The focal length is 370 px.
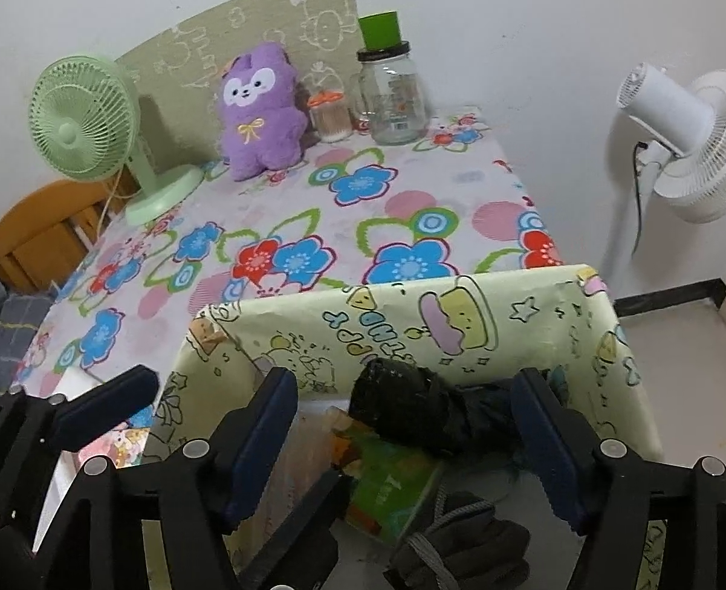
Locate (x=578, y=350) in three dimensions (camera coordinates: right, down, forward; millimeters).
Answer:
(94, 25, 143)

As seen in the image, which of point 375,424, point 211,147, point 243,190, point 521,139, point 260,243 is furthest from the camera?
point 211,147

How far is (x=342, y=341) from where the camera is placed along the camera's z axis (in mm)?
178

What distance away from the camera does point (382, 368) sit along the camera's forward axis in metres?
0.16

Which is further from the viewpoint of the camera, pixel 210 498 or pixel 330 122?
pixel 330 122

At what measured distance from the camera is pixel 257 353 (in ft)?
0.65

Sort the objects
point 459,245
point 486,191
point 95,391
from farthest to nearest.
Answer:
1. point 486,191
2. point 459,245
3. point 95,391

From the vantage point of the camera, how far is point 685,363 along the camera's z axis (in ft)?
2.63

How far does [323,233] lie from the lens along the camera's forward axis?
377mm

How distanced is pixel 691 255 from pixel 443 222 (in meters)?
0.99

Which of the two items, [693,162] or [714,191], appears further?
[693,162]

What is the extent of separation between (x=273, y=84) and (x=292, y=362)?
1.500ft

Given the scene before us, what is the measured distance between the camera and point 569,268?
143 mm

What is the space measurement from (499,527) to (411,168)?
1.294 feet

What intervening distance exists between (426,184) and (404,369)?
0.946 ft

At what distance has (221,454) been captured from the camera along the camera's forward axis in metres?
0.08

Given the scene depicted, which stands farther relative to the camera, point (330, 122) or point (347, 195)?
point (330, 122)

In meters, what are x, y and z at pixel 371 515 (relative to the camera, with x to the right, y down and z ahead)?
(0.001, 0.103, 0.153)

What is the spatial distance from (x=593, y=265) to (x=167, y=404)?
936 millimetres

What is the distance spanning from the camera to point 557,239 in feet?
2.47

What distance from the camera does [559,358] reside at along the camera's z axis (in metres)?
0.17

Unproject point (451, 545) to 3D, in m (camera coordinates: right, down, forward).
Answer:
(0.033, 0.105, 0.126)

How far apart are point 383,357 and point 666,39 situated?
75.8 centimetres
